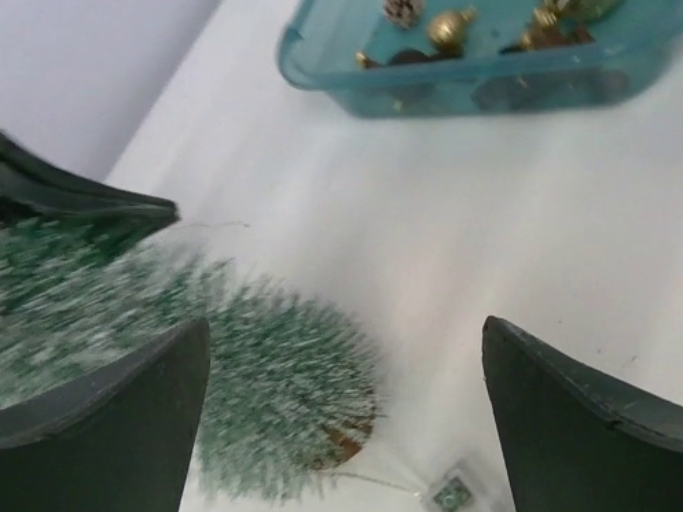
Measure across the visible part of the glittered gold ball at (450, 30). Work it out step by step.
Actual span ≈ 3.6 cm
Opposite edges: (428, 30), (466, 30)
Apparent span = 466 − 428 = 38 px
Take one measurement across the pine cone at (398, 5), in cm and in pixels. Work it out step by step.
Actual span ≈ 4.0 cm
Opposite edges: (384, 5), (422, 5)
Apparent span = 422 − 384 = 38 px
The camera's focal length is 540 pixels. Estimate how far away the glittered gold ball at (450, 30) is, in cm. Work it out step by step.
Depth = focal length × actual span / apparent span = 540 × 3.6 / 38 = 51.2 cm
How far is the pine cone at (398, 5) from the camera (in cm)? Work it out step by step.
Depth = focal length × actual span / apparent span = 540 × 4.0 / 38 = 56.8 cm
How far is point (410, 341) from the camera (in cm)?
40.6
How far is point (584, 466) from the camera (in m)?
0.085
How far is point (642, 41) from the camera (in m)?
0.331
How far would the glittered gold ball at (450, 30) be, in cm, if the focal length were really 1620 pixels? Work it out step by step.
Depth = focal length × actual span / apparent span = 1620 × 3.6 / 38 = 153.5 cm
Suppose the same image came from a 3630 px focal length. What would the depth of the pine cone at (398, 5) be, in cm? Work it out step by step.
Depth = focal length × actual span / apparent span = 3630 × 4.0 / 38 = 382.1 cm
